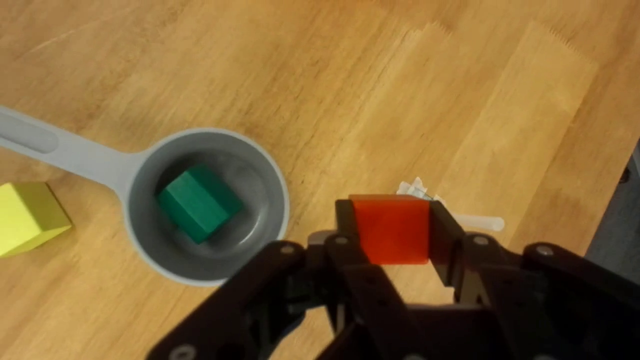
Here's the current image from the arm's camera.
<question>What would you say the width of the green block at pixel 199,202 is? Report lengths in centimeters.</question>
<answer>Approximately 3.7 cm.</answer>
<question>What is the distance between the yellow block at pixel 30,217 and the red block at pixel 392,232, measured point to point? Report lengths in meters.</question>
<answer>Looks like 0.202 m.</answer>
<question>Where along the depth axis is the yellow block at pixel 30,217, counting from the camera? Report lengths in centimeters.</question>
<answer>It's about 20.8 cm away.</answer>
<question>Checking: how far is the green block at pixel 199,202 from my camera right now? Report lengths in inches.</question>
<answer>It's roughly 8.5 in from the lens.</answer>
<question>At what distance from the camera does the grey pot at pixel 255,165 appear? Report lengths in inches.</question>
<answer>The grey pot at pixel 255,165 sits about 9.4 in away.</answer>
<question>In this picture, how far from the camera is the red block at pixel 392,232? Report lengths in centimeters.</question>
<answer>That's 16.1 cm.</answer>
